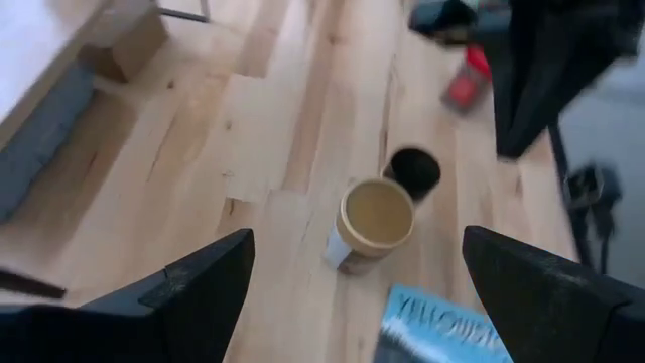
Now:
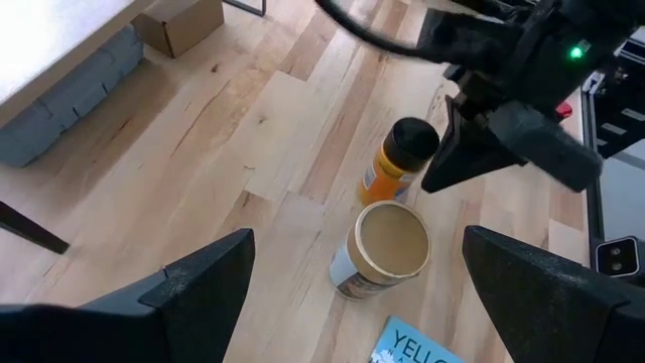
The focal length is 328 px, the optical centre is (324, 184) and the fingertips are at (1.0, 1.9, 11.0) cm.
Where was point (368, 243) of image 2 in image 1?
[356, 222]
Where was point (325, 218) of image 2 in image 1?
[310, 207]
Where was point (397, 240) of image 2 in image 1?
[382, 213]
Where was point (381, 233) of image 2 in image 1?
[366, 210]
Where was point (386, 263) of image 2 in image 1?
[376, 236]
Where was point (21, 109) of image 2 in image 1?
out of view
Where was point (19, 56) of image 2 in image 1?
out of view
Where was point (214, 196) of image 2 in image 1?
[199, 209]
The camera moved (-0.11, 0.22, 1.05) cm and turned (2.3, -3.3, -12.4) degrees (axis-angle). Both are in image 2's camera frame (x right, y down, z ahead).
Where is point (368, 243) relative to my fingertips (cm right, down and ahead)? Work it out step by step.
Same point in image 1: (356, 222)
Lens distortion: small
With the camera's turn undone = (356, 222) rotated by (-2.3, 3.3, 12.4) degrees = (365, 244)
Parallax in x = 365 − 368 = -3 px, too small to triangulate
Estimated depth ≈ 23.1 cm
Right of the camera = (x − centre x) × depth / focal length = (368 − 324) × 23.1 / 328 = 3.1 cm
Down from the camera = (y − centre y) × depth / focal length = (243 − 184) × 23.1 / 328 = 4.2 cm
Offset = (right, down, depth) − fingertips = (3.1, 4.2, 23.1) − (1.0, 1.9, 11.0) = (2.1, 2.3, 12.1) cm
Would closing now pinch that exact spot? no
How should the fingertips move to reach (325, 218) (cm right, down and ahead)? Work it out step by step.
Same point in image 1: (310, 207)
Lens distortion: small
With the camera's turn undone = (310, 207) rotated by (-2.3, 3.3, 12.4) degrees = (323, 219)
Parallax in x = 323 − 325 = -2 px, too small to triangulate
Estimated depth ≈ 35.4 cm
Right of the camera = (x − centre x) × depth / focal length = (325 − 324) × 35.4 / 328 = 0.1 cm
Down from the camera = (y − centre y) × depth / focal length = (218 − 184) × 35.4 / 328 = 3.7 cm
Offset = (right, down, depth) − fingertips = (0.1, 3.7, 35.4) − (1.0, 1.9, 11.0) = (-0.9, 1.8, 24.4) cm
Would closing now pinch that exact spot? no
